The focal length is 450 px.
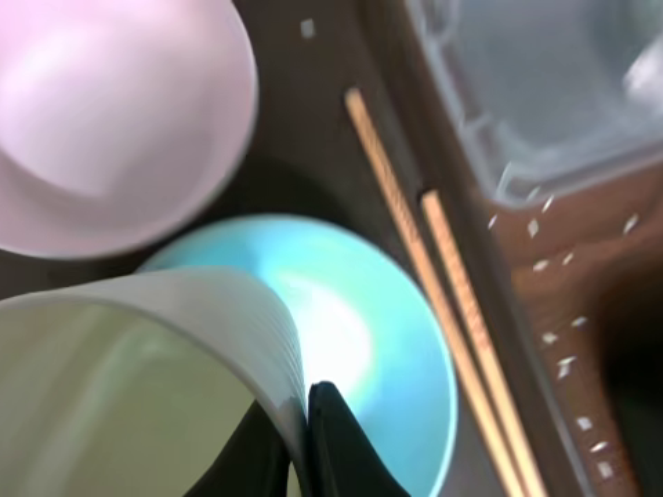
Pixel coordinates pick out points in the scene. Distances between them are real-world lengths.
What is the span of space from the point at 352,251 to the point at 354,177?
4.6cm

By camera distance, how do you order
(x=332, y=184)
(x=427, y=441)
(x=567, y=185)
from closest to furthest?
1. (x=427, y=441)
2. (x=332, y=184)
3. (x=567, y=185)

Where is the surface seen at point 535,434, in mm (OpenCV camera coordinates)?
(91, 84, 209)

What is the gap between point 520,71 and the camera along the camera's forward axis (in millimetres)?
231

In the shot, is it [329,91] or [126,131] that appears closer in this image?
[126,131]

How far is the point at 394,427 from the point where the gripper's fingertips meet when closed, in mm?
104

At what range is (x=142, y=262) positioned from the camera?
0.589 ft

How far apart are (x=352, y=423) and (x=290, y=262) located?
10.9cm

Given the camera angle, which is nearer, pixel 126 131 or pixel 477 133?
pixel 126 131

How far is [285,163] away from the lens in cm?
19.9

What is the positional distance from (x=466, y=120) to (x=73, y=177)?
178 mm

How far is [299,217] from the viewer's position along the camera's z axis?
19.7 cm

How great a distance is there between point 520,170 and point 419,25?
8.4 cm

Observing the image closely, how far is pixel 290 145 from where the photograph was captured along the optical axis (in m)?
0.201

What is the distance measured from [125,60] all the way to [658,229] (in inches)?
10.50

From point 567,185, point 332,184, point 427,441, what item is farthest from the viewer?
point 567,185

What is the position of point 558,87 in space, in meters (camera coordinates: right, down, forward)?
(0.113, -0.081, 0.234)

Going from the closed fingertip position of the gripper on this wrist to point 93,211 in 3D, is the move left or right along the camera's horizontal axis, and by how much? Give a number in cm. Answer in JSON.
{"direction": "left", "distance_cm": 8.9}

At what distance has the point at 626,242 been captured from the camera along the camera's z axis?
23.5 centimetres

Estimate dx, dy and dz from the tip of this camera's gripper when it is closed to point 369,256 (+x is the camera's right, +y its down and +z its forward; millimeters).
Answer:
(23, -31, 80)

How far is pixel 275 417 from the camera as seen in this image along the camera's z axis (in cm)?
7.1

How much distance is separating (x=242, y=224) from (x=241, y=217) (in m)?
0.023

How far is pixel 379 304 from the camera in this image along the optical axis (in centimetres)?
18.6

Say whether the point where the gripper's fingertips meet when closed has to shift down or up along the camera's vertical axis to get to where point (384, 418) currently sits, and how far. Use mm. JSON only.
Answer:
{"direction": "down", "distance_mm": 37}

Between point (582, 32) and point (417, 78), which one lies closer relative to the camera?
point (417, 78)

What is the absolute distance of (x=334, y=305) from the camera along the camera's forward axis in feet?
0.631

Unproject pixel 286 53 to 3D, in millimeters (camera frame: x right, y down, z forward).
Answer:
(-21, -91, 207)
